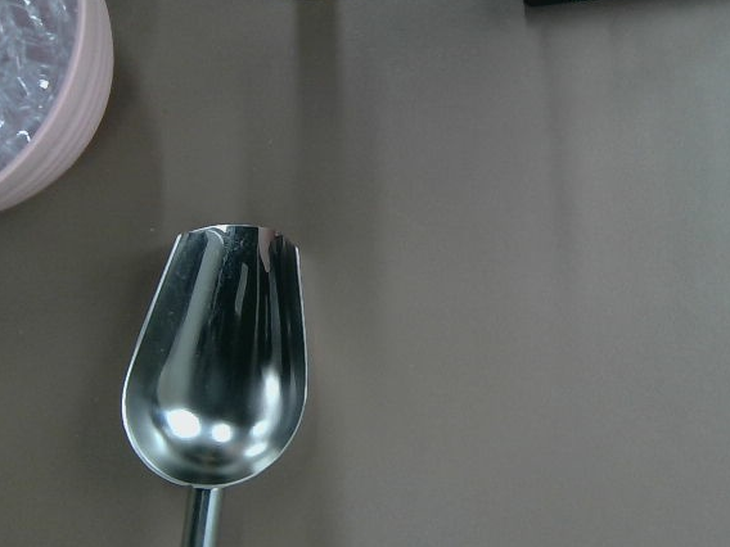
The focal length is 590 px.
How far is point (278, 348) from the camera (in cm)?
34.0
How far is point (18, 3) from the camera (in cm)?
32.1
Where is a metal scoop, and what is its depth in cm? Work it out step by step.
Position in the image: (215, 392)
Edge pixels: (125, 385), (292, 436)
Apparent span = √((292 - 125)² + (436 - 385)²) = 175 px
True span ≈ 9.4 cm
Distance from the camera = focal length · true span / apparent span = 590 · 9.4 / 175 = 31.7 cm
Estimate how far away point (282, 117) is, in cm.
36.5
